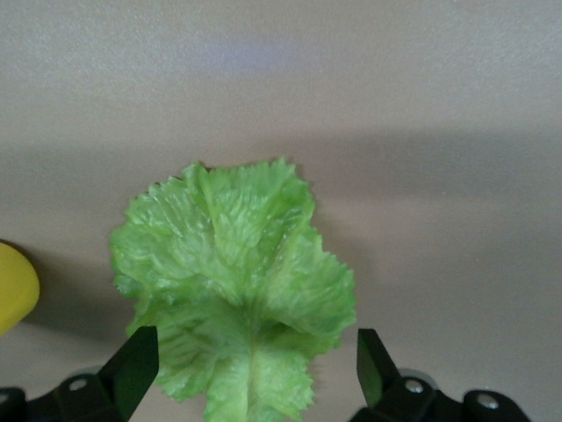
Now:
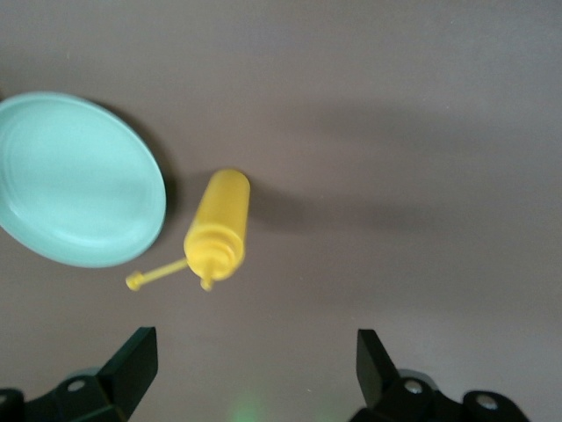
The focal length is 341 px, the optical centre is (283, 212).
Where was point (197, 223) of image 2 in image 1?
out of view
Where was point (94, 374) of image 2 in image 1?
on the gripper
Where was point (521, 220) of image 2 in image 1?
out of view
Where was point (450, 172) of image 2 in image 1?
[485, 164]
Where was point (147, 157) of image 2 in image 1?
out of view
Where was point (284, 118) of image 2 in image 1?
[39, 95]
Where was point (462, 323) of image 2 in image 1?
out of view
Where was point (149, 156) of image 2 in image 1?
out of view
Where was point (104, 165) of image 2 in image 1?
out of view
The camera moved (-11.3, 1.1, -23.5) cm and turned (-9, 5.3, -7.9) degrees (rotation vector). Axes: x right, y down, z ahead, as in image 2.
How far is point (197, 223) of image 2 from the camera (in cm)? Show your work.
Same point in image 1: out of view, so can't triangulate
Depth by eye: about 28.9 cm
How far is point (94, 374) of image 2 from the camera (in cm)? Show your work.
Same point in image 1: it moves with the camera, so can't triangulate
Depth by eye: about 11.3 cm
